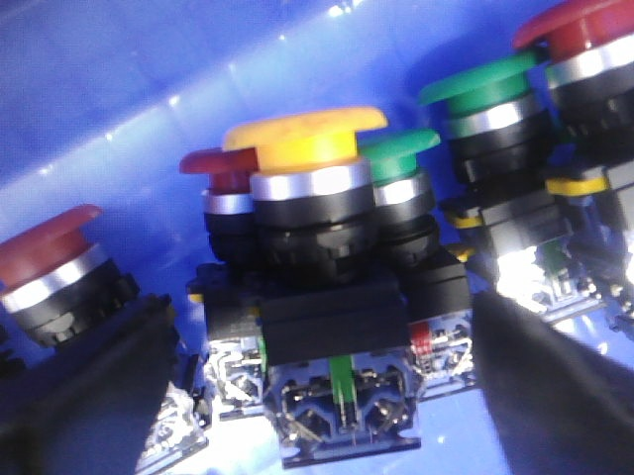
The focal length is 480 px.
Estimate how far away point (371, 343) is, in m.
0.109
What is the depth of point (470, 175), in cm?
14.3
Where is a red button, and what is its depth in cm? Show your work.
Position in the image: (55, 241)
Edges: (40, 223), (60, 264)
Size in the image = sqrt((60 - 40)^2 + (264 - 223)^2) = 46 px
Real size ≈ 1.2 cm
Distance = focal length * real size / size in the image = 480 * 1.2 / 46 = 12.5 cm
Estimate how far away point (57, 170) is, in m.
0.157
